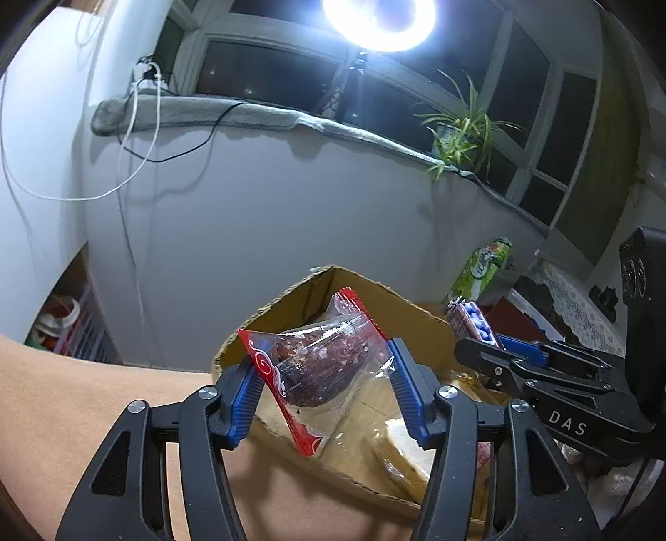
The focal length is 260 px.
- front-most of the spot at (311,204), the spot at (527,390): the spot at (527,390)
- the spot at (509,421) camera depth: 5.4 cm
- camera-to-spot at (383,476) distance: 14.7 cm
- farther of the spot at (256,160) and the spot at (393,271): the spot at (393,271)
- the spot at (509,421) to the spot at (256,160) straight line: 50.7 cm
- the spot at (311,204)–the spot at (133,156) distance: 39.5 cm
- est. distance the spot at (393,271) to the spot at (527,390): 64.0 cm
